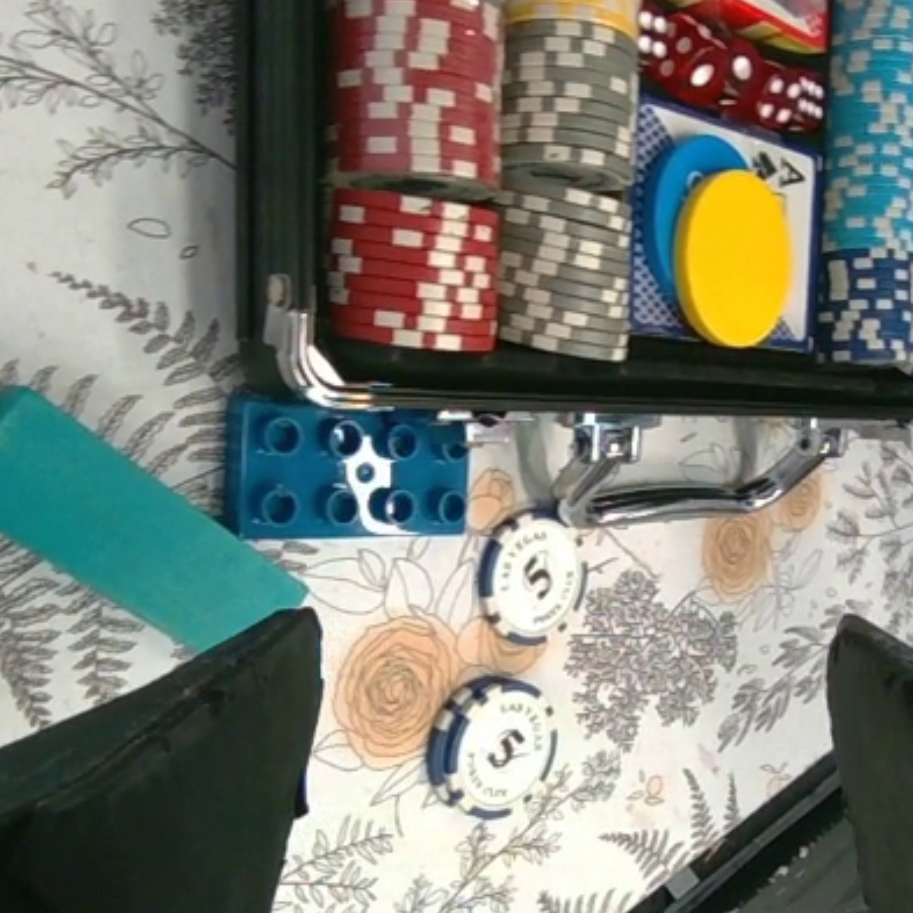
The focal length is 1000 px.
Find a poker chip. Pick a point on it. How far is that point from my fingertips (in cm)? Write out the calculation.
Where the fingertips would meet: at (566, 631), depth ~ 14.9 cm
Poker chip: at (491, 744), depth ~ 28.3 cm
Forward = object depth - fingertip depth = 28.3 - 14.9 = 13.4 cm
Right of the fingertips ~ -2.3 cm
Down from the fingertips ~ 4.9 cm
Distance = sqrt(forward**2 + right**2 + down**2) = sqrt(13.4**2 + (-2.3)**2 + 4.9**2) = 14.5 cm
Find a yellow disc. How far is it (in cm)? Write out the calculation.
Position in the image: (730, 252)
Edge pixels: (732, 170), (732, 344)
Apparent size = 344 - 170 = 174 px
True size ~ 4.9 cm
Distance = focal length * true size / apparent size = 1000 * 4.9 / 174 = 28.2 cm
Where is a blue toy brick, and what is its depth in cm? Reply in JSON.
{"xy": [340, 472], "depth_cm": 23.8}
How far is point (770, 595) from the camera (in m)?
0.38
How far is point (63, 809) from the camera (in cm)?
7.7
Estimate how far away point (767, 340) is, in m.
0.32
